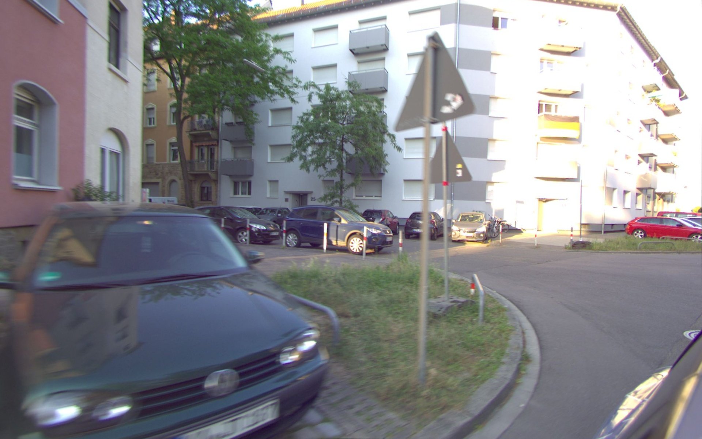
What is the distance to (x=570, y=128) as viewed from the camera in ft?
78.4

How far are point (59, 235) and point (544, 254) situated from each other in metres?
14.1

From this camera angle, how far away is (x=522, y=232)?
24062mm

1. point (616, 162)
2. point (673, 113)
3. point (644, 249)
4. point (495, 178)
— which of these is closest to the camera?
point (644, 249)

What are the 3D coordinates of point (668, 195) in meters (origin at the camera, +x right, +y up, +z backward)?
(35.03, 2.05, -39.48)

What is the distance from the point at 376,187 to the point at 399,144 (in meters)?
3.35

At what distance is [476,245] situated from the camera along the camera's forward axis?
16.2 meters

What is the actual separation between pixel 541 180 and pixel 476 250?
14.3 m

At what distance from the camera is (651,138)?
99.7 ft

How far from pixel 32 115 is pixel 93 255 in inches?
287

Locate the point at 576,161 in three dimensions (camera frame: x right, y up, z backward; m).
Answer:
(15.42, 3.50, -24.30)

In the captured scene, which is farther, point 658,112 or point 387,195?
point 658,112

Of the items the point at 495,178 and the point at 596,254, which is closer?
the point at 596,254

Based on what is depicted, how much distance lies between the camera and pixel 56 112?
8.00 meters

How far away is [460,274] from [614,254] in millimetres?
9472

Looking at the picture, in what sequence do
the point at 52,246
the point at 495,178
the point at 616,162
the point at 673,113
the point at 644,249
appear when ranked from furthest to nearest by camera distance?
the point at 673,113 → the point at 616,162 → the point at 495,178 → the point at 644,249 → the point at 52,246

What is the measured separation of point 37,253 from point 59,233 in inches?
20.9

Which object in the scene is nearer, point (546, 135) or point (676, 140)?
point (546, 135)

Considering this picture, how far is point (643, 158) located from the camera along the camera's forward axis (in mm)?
32473

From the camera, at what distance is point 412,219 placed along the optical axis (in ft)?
63.2

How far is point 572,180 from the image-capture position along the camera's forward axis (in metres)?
25.4

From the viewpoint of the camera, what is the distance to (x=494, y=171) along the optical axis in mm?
24394

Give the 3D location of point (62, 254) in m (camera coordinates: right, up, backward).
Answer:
(-1.93, -0.26, -2.47)
